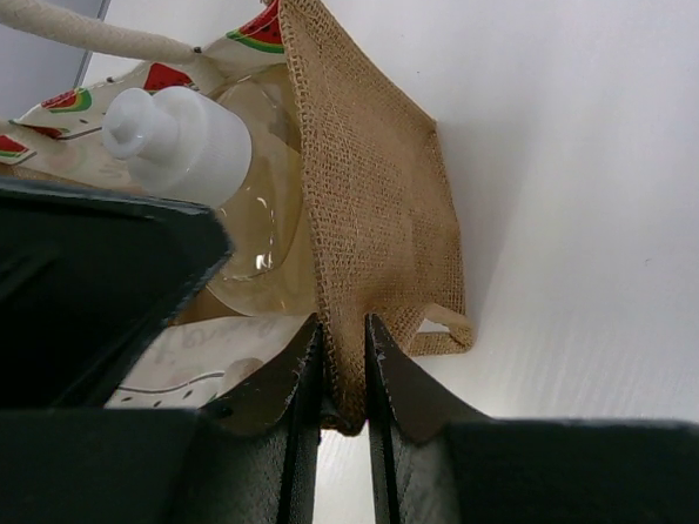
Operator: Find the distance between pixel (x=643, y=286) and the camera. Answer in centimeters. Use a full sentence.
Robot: From where the picture was taken, pixel (x=643, y=286) is about 22 cm away.
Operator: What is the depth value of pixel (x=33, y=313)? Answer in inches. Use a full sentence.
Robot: Along the camera's viewing axis, pixel (x=33, y=313) is 3 in out.
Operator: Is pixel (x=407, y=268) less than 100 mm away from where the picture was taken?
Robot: no
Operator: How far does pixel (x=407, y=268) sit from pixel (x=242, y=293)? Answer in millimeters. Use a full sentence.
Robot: The estimated distance from pixel (x=407, y=268) to pixel (x=242, y=293) is 66 mm.
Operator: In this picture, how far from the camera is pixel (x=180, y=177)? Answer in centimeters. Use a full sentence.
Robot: The z-distance from the camera to pixel (x=180, y=177) is 11 cm.
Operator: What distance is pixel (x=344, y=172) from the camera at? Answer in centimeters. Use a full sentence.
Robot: The distance between the lens and pixel (x=344, y=172) is 14 cm.
